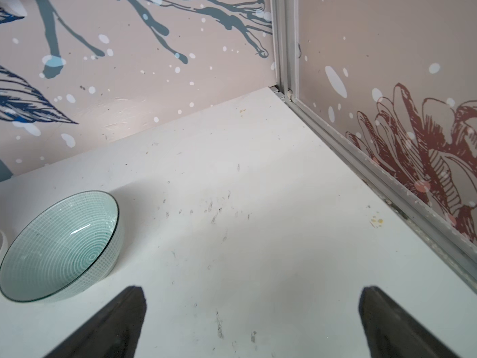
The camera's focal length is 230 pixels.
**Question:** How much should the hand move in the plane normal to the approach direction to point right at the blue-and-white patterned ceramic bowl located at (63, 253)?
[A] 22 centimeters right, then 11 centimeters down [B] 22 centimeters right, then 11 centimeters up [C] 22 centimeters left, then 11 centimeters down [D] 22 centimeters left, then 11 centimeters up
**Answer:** C

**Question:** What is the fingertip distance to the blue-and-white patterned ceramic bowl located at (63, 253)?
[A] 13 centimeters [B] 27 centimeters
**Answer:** B

